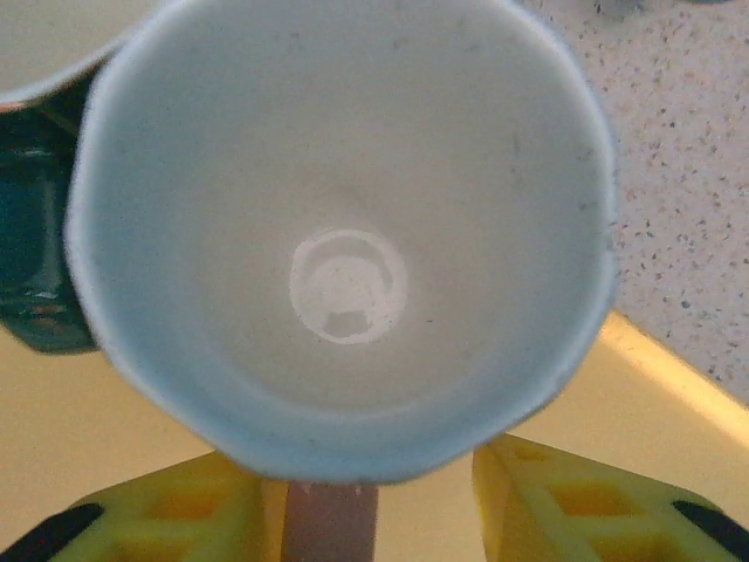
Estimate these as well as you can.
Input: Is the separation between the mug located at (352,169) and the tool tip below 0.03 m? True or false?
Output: False.
